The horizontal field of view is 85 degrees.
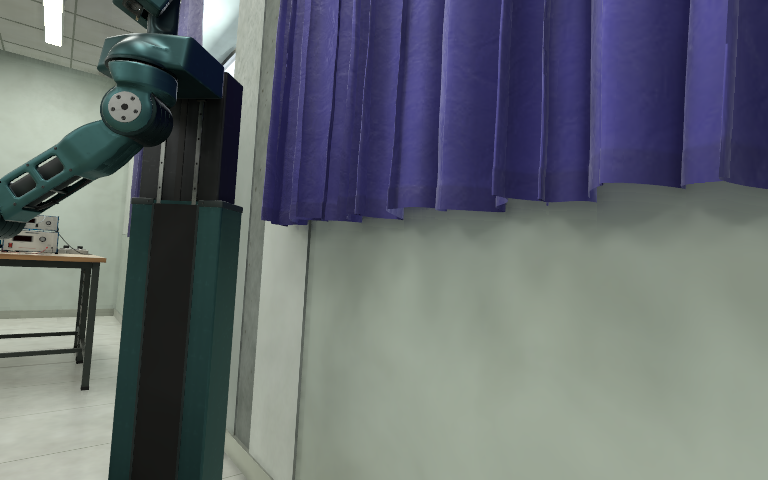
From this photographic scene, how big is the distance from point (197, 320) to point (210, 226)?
221 millimetres

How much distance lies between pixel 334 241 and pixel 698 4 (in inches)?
41.63

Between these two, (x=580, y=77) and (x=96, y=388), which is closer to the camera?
(x=580, y=77)

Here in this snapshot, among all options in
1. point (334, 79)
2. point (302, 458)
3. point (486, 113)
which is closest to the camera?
point (486, 113)

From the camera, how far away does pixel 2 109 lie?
5092 millimetres

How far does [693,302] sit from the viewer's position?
59.9cm

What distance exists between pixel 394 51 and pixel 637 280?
0.797 m

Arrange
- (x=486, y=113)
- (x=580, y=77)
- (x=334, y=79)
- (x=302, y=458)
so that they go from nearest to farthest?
(x=580, y=77)
(x=486, y=113)
(x=334, y=79)
(x=302, y=458)

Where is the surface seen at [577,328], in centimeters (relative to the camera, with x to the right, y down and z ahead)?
(33.5, 15.3, 72.7)

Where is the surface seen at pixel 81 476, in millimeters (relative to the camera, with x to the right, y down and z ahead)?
(-1225, 958, 1702)

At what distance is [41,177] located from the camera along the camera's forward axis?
2.651ft

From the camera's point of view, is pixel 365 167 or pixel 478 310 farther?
pixel 365 167

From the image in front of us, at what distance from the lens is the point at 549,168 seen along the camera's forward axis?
2.232ft

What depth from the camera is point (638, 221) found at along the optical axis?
0.664 m

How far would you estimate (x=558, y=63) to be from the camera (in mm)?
688

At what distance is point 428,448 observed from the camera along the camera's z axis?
0.981m

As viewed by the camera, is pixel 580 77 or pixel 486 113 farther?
pixel 486 113

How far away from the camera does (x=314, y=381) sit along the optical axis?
4.645 ft

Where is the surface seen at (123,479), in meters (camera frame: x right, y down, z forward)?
(-0.604, 0.555, 0.975)

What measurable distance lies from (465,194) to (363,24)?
658 mm

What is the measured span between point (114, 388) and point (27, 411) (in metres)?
0.498

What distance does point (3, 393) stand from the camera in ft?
8.478

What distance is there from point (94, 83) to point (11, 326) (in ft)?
10.619
